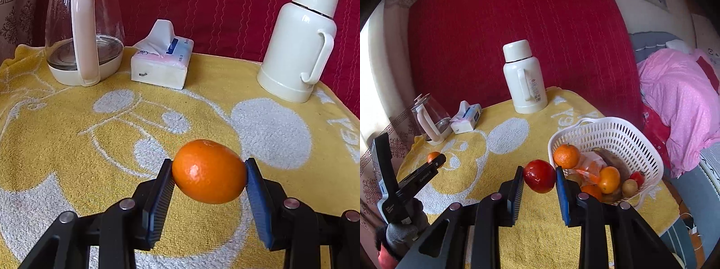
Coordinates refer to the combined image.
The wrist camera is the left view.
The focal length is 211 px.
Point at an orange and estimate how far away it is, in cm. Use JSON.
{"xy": [210, 171], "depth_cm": 10.1}
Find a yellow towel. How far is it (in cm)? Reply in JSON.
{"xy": [40, 158], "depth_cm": 17.5}
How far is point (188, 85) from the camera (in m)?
0.365
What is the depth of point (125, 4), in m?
0.648
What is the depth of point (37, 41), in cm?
63.8
